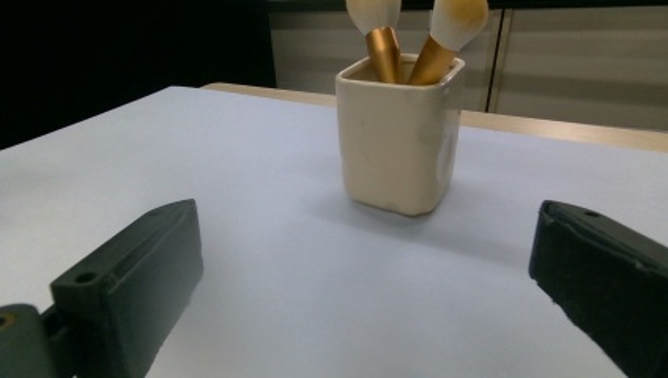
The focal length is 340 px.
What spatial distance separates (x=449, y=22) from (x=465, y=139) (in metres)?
0.21

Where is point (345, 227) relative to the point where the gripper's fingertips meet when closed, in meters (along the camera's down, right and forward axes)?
(0.025, 0.001, 0.164)

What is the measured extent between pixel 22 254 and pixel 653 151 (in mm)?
579

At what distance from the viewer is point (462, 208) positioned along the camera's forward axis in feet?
0.93

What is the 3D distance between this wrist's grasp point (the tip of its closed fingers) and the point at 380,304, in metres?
0.12

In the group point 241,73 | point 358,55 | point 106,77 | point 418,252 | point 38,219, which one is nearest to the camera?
point 418,252

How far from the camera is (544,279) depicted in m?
0.08

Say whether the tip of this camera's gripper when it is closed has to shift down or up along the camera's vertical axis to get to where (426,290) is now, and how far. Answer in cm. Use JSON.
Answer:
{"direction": "down", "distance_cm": 5.9}

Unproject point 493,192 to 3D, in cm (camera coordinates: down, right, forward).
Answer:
(0.4, 14.0, 29.8)

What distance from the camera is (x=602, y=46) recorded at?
1.15m

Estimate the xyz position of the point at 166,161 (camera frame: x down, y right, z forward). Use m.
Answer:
(-0.032, -0.197, 0.401)

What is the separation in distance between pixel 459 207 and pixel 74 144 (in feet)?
1.66

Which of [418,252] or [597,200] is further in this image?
[597,200]

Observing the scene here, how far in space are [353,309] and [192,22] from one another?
125.3cm

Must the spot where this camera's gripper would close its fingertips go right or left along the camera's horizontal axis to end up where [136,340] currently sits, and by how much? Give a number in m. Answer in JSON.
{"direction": "left", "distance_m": 0.046}

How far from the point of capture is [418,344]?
189 mm

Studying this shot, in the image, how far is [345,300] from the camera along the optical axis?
0.715ft

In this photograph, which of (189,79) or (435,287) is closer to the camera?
(435,287)

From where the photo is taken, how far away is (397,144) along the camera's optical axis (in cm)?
24.1

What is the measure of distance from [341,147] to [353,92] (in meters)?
0.05

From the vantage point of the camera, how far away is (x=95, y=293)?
0.06 metres

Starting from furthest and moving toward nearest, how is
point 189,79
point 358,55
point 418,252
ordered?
point 358,55
point 189,79
point 418,252

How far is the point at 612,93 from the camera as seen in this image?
3.928 ft

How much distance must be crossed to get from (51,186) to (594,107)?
1.57m

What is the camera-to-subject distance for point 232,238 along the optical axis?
27.6 cm

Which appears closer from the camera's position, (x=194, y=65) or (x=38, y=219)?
(x=38, y=219)

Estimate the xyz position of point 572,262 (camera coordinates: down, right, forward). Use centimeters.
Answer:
(1.6, 5.3, 7.5)
